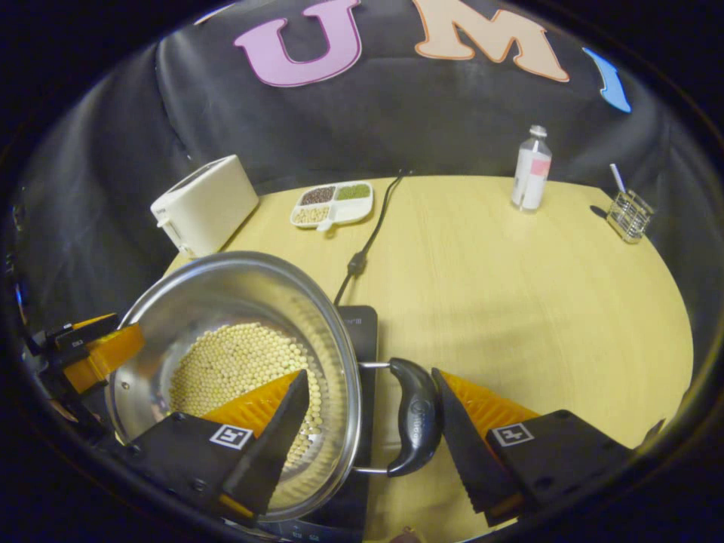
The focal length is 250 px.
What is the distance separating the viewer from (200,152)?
0.498m

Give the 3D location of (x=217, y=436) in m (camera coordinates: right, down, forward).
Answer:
(-0.055, 0.069, 0.057)

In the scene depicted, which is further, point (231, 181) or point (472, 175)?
point (472, 175)

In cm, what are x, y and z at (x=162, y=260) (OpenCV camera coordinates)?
(-48.6, -3.5, 44.2)

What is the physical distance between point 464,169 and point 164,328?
26.41 inches

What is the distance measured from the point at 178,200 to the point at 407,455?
454 millimetres

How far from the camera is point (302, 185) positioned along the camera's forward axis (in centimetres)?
59.2

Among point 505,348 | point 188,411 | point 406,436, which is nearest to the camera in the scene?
point 406,436

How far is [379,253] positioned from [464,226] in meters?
0.156

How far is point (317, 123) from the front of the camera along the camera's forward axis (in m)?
0.451

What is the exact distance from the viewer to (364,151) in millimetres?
510

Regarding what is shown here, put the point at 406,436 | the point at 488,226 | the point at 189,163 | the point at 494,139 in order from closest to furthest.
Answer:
the point at 406,436
the point at 488,226
the point at 494,139
the point at 189,163

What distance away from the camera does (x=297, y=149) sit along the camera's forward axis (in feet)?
1.667

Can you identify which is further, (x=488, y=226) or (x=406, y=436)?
(x=488, y=226)

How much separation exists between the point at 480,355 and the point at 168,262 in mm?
662

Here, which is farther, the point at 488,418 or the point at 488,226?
the point at 488,226

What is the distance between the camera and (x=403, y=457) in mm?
92

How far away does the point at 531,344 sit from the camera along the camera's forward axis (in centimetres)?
21.5

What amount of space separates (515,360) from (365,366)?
0.545ft

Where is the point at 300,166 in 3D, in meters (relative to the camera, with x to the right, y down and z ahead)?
(-0.155, -0.300, 0.545)

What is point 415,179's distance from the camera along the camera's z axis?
52.1cm

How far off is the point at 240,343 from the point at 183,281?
0.298 feet

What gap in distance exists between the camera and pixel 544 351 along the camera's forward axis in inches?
8.04
